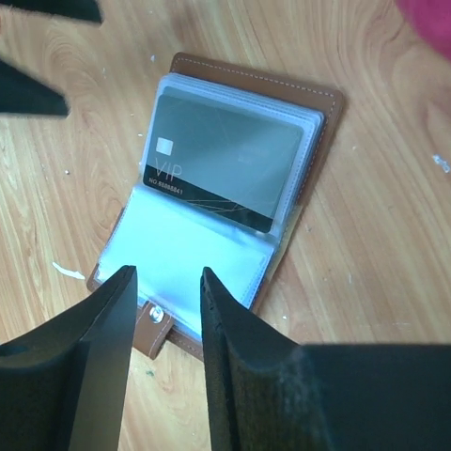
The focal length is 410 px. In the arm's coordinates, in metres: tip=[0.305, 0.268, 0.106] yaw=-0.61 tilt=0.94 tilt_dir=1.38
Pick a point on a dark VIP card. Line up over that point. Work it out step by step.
Dark VIP card: at (222, 152)
Where the gripper would land: (238, 256)
Offset right in the picture ~ -0.008 m
Offset up in the picture ~ 0.055 m
Picture right, in the arm's axes = (cos(yaw), sin(yaw)) = (cos(-0.61), sin(-0.61)) = (0.820, -0.573)
Picture up, in the arm's axes = (-sin(yaw), cos(yaw)) = (0.573, 0.820)
Move = offset right * picture right + offset up * picture up = -0.008 * (0.820, -0.573) + 0.055 * (0.573, 0.820) = (0.025, 0.050) m
Goal = tip + move = (0.305, 0.268) + (0.025, 0.050) = (0.330, 0.318) m
Length of the move = sqrt(0.025**2 + 0.050**2) = 0.056 m
Already lined up (within 0.02 m)? 0.056 >= 0.02, so no
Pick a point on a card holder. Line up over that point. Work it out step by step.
Card holder: at (244, 122)
Where the gripper would land: (238, 256)
Offset right in the picture ~ 0.005 m
Offset up in the picture ~ 0.069 m
Picture right, in the arm's axes = (cos(yaw), sin(yaw)) = (cos(-0.61), sin(-0.61)) = (0.820, -0.573)
Picture up, in the arm's axes = (-sin(yaw), cos(yaw)) = (0.573, 0.820)
Move = offset right * picture right + offset up * picture up = 0.005 * (0.820, -0.573) + 0.069 * (0.573, 0.820) = (0.044, 0.054) m
Goal = tip + move = (0.305, 0.268) + (0.044, 0.054) = (0.349, 0.322) m
Length of the move = sqrt(0.044**2 + 0.054**2) = 0.070 m
Already lined up (within 0.02 m)? 0.070 >= 0.02, so no
